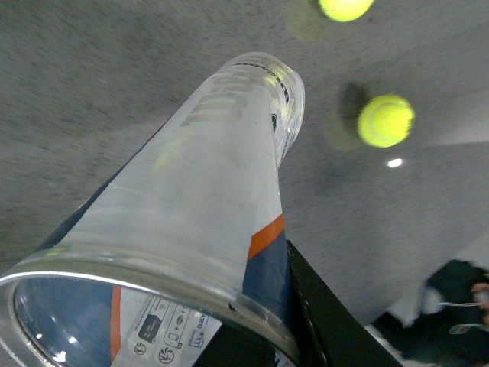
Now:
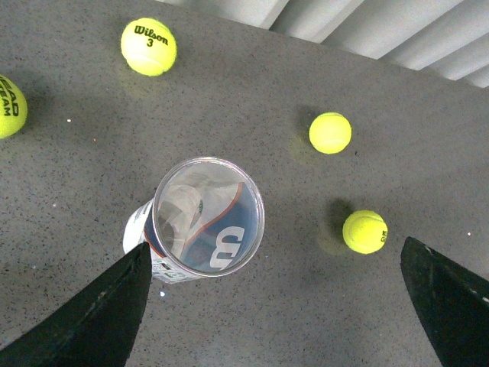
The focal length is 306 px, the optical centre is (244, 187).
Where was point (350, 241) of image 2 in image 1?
[368, 134]
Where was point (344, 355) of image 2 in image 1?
[358, 254]
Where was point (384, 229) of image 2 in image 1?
[411, 117]
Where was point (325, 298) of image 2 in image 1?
[340, 201]
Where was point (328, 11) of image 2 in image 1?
out of view
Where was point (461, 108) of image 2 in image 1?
out of view
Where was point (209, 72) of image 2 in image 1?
out of view
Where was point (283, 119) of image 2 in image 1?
out of view
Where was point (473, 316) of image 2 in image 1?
on the gripper
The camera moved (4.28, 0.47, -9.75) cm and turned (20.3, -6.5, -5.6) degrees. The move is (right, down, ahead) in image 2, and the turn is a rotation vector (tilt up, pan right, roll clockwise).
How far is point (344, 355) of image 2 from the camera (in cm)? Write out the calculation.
Same point in image 1: (358, 254)
Lens distortion: small
With the camera's turn undone = (358, 254) rotated by (-20.3, 6.5, 5.6) degrees = (409, 408)
Parallax in x = 409 - 344 = 65 px
Pixels from centre = 409 - 244 = 165 px
Depth = (focal length × move right - pixels from centre × move ahead) / parallax = (306 × 4.28 - 165 × (-9.75)) / 65 = (1309.68 - (-1608.75)) / 65 = 2918.43 / 65 = 44.9 cm
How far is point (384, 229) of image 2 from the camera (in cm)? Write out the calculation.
Same point in image 1: (411, 117)
Lens distortion: small
With the camera's turn undone = (411, 117) rotated by (-20.3, 6.5, 5.6) degrees = (459, 245)
Parallax in x = 459 - 384 = 75 px
Pixels from centre = 459 - 244 = 215 px
Depth = (focal length × move right - pixels from centre × move ahead) / parallax = (306 × 4.28 - 215 × (-9.75)) / 75 = (1309.68 - (-2096.25)) / 75 = 3405.93 / 75 = 45.4 cm
